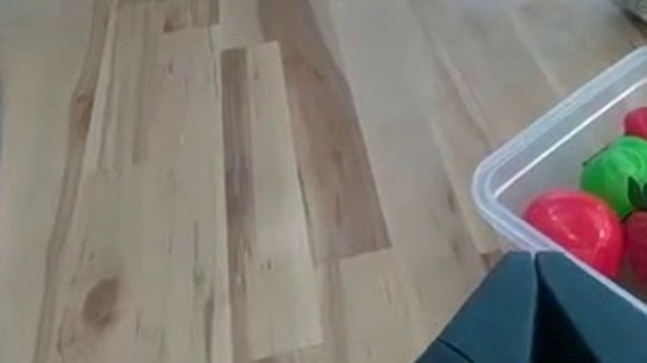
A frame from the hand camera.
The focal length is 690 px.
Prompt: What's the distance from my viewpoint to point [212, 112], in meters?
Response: 0.501 m

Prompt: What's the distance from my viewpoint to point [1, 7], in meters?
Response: 0.655 m

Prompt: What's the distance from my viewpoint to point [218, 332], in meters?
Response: 0.368 m

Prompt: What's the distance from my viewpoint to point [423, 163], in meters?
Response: 0.429 m

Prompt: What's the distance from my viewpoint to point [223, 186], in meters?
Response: 0.444 m

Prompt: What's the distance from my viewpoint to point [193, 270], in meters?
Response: 0.401 m

